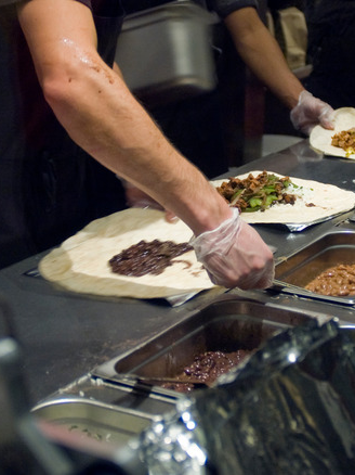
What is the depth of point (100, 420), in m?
1.305
